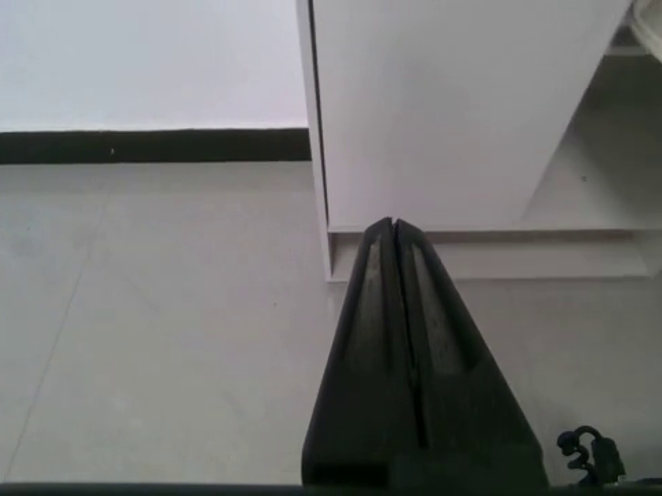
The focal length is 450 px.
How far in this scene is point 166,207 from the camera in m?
0.677

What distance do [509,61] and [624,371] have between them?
0.421 metres

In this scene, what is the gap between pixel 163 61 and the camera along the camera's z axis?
0.594 metres

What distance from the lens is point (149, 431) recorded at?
0.506 m

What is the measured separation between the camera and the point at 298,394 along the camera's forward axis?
52.5cm

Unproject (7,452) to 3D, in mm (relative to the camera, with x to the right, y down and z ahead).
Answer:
(-353, 224, 501)

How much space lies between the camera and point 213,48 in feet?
1.905

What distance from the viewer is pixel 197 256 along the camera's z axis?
0.630 metres

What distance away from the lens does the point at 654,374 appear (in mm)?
525

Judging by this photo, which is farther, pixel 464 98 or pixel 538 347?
pixel 538 347

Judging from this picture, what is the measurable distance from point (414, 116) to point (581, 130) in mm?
314

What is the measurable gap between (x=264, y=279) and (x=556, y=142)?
0.390 metres

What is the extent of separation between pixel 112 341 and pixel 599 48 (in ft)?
1.945

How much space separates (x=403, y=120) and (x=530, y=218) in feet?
0.718

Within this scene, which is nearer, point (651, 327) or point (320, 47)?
point (320, 47)

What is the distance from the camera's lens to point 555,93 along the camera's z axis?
35.3 centimetres

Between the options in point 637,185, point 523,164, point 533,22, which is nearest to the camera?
point 533,22

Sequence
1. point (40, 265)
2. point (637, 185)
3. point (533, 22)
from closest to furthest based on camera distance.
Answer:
point (533, 22) → point (637, 185) → point (40, 265)

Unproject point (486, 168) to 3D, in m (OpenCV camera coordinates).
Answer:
(0.149, -0.076, 0.425)

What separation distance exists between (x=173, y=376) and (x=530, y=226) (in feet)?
1.487

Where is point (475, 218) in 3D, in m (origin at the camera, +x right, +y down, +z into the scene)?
(0.158, -0.033, 0.487)

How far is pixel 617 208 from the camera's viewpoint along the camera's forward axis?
49.9 centimetres

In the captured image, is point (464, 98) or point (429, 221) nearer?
point (464, 98)
